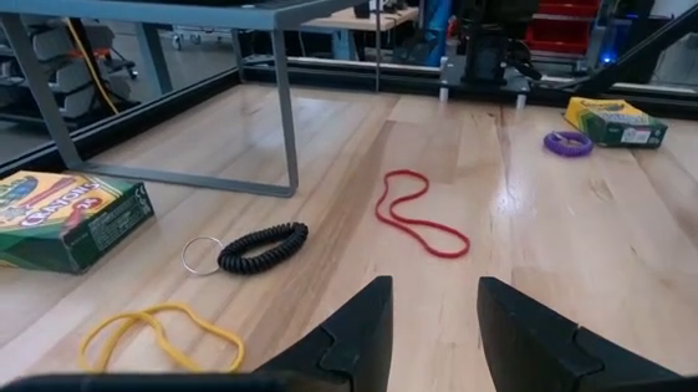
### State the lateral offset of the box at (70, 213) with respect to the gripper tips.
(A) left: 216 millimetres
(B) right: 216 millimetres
A

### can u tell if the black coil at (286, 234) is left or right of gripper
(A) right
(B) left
B

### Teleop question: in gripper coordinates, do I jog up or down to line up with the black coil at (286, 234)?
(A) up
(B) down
B

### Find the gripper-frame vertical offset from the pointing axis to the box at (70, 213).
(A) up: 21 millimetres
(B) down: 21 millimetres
B

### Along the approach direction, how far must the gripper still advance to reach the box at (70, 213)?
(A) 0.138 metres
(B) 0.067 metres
A

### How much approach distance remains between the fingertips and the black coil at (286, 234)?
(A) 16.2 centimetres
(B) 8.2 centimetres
A

